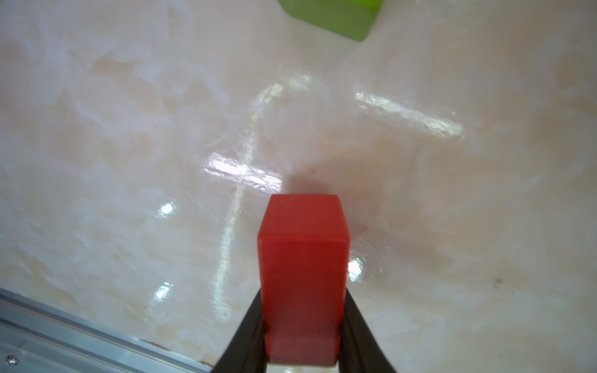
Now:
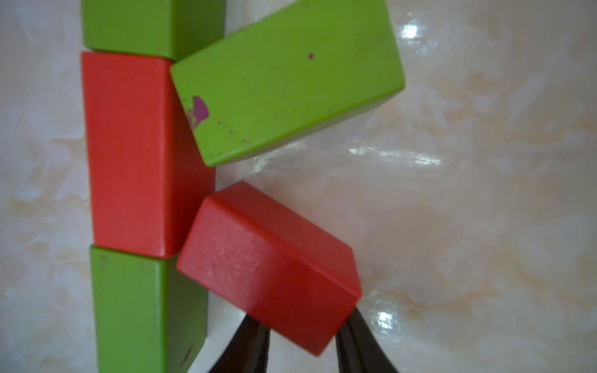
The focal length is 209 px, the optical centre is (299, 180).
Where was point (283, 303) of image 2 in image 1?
moved
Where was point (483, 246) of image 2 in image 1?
out of view
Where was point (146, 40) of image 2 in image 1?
out of view
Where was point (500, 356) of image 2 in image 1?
out of view
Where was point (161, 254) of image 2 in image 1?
moved
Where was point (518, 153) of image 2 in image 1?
out of view
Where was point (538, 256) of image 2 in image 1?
out of view
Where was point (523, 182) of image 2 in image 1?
out of view
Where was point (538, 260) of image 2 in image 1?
out of view
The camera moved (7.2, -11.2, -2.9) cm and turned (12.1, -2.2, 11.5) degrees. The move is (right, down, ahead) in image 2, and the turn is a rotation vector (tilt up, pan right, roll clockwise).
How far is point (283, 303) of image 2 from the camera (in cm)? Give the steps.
Match in image 1: it moved, so can't triangulate
Estimated depth: about 6.8 cm
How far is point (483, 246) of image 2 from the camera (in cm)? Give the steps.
Match in image 1: out of view, so can't triangulate
Estimated depth: about 9.1 cm
